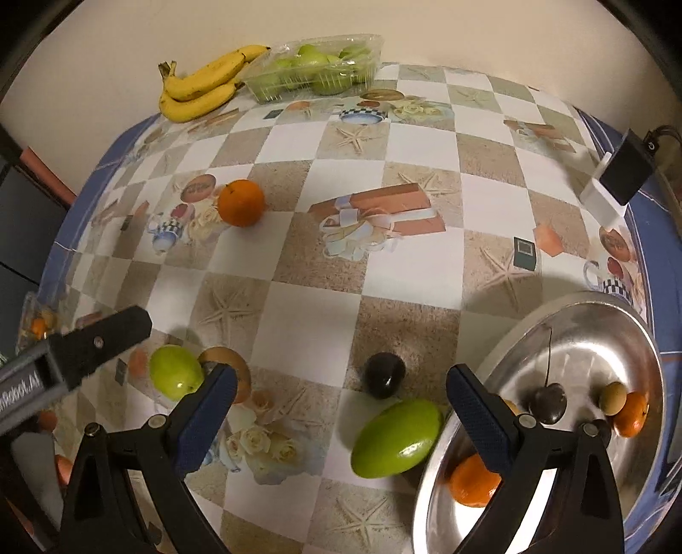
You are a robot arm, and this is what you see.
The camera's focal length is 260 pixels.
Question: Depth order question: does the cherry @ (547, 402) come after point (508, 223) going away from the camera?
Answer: nope

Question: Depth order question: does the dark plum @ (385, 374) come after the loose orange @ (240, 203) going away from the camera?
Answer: nope

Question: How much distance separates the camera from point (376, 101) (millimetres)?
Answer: ~243 millimetres

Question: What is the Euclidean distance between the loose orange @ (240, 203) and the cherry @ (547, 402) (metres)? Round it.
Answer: ~0.25 metres

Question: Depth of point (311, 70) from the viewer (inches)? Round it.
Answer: ~9 inches

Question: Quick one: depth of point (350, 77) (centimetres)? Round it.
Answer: ~24 centimetres

